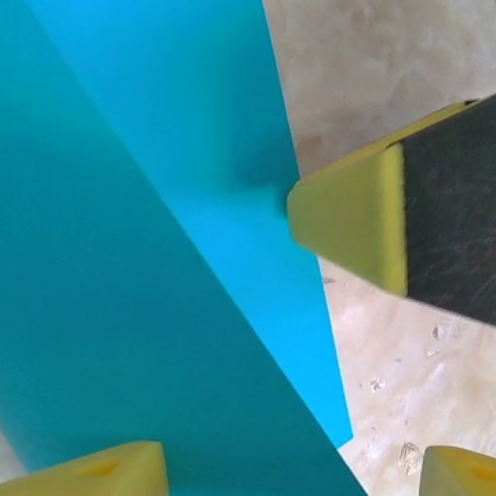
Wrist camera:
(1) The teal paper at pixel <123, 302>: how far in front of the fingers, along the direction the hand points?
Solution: 0.4 in
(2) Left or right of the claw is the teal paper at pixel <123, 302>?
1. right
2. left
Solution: 2.
